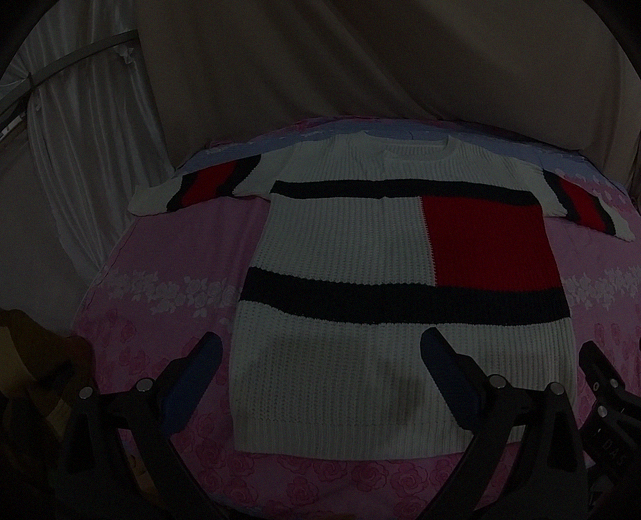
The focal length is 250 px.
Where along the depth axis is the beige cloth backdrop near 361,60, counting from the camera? 429 millimeters
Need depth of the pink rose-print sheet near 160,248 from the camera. 368 millimeters
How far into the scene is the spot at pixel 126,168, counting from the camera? 416 millimeters
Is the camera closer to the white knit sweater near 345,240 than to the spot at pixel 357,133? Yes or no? Yes
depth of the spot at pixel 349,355 218 millimeters
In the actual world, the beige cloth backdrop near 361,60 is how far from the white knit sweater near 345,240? 462 millimeters
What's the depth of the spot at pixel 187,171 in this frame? 532 millimeters
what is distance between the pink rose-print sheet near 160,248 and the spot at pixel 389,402 413 millimeters
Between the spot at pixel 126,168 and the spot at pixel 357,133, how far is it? 536 millimeters
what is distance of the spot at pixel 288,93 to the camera 537 millimeters
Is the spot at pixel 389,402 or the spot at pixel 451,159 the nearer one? The spot at pixel 389,402
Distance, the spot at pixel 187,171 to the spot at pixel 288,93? 330 millimeters
